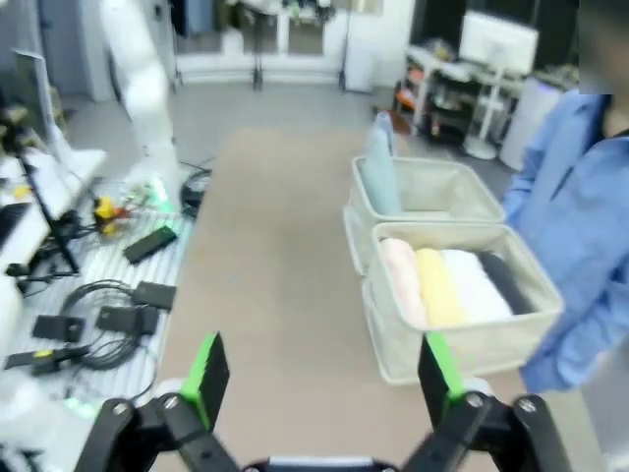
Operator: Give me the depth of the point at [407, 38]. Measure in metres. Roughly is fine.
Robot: 3.71
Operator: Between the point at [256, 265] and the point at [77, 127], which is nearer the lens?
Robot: point at [256, 265]
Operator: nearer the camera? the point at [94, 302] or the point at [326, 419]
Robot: point at [326, 419]
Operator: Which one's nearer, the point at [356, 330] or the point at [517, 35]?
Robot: point at [356, 330]
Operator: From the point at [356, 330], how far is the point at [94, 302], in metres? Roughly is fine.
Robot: 0.62
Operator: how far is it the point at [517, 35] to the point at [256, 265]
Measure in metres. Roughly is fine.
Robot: 3.07
